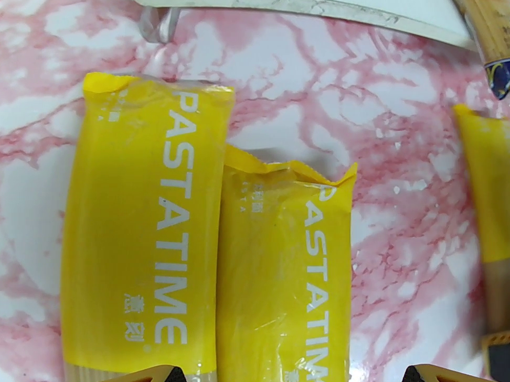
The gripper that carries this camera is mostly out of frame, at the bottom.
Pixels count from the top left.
- How far forward must the end effector still travel before its fingertips draw level with the yellow pack seen at (284,241), in centimeters? No need to be exact.
- roughly 9 cm
